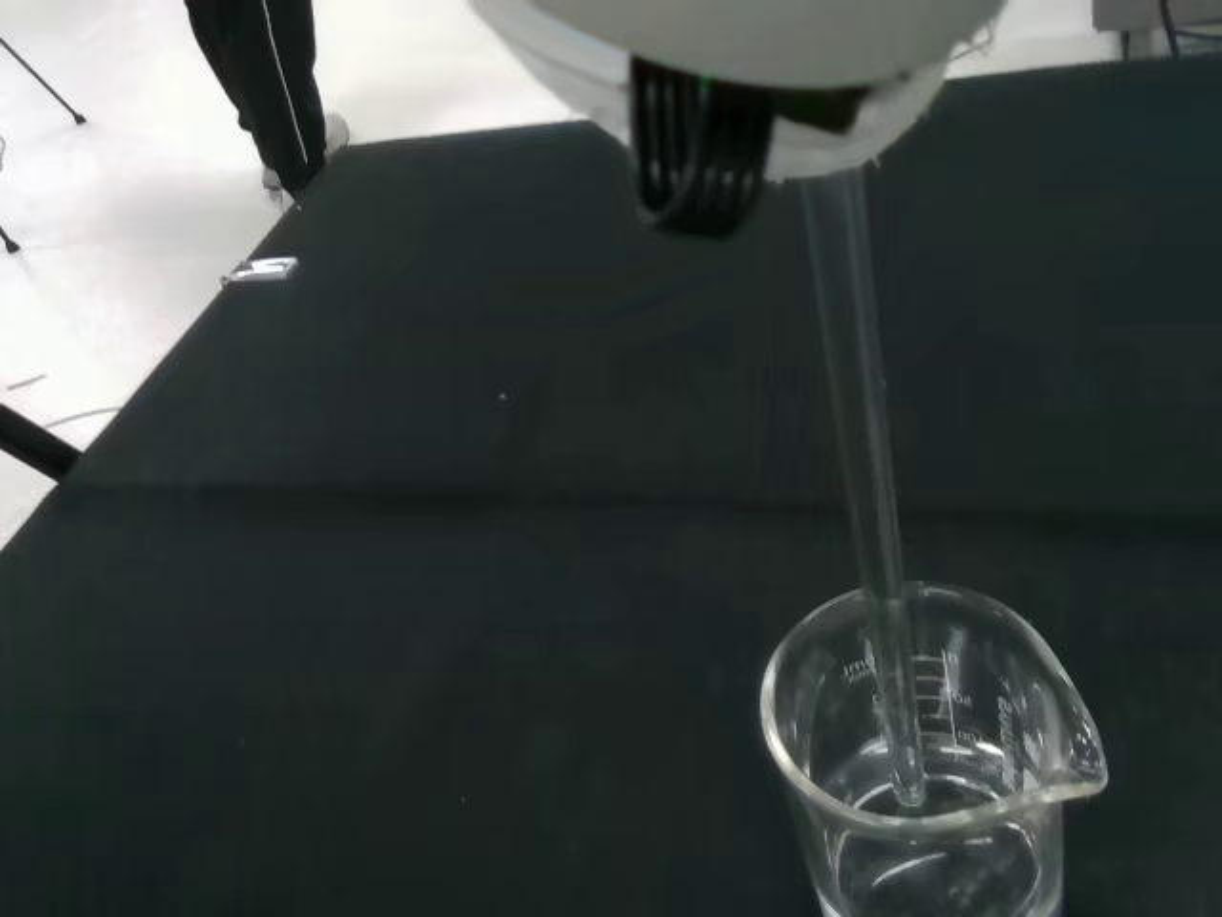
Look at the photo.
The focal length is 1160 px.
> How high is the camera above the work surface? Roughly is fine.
32 cm
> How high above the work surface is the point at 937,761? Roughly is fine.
3 cm
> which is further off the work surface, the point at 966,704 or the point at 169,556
the point at 966,704
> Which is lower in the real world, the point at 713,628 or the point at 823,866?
the point at 713,628
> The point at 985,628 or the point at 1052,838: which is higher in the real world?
the point at 985,628
